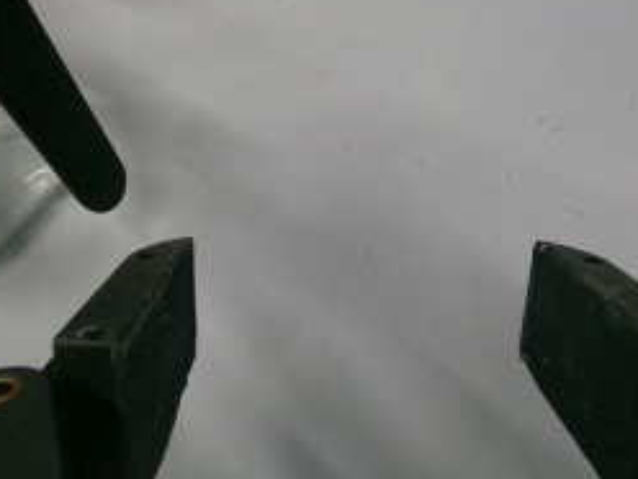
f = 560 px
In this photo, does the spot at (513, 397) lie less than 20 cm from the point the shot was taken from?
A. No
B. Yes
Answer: B. Yes
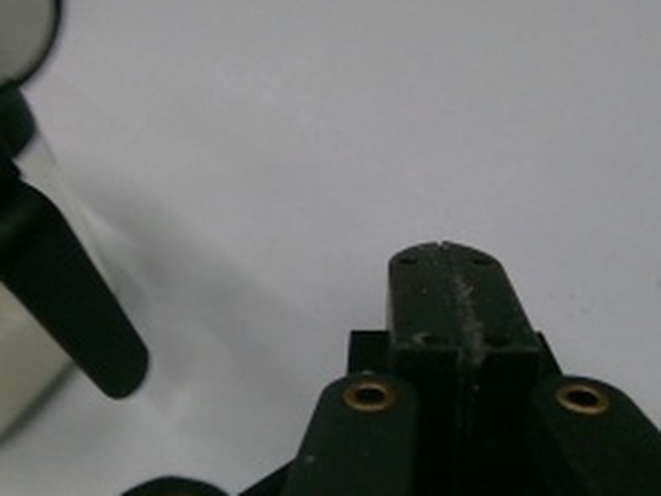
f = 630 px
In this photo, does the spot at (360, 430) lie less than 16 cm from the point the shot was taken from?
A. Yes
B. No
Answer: A. Yes
